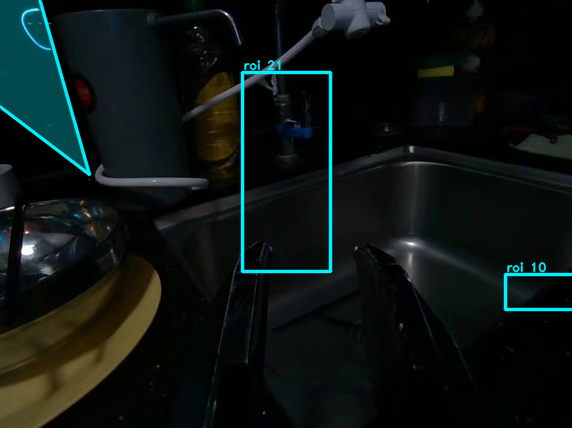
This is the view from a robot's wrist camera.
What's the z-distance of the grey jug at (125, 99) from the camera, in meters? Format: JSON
{"result_m": 0.431}
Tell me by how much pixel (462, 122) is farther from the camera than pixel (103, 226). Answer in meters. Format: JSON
{"result_m": 0.512}
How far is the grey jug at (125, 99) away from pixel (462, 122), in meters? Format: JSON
{"result_m": 0.688}
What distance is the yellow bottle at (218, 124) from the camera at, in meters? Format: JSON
{"result_m": 0.572}
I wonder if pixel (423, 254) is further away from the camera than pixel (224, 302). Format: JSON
{"result": true}
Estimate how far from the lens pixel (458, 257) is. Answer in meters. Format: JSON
{"result_m": 0.669}
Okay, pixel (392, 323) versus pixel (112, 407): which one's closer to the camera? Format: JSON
{"result": "pixel (392, 323)"}
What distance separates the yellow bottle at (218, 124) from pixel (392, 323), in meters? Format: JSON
{"result_m": 0.538}
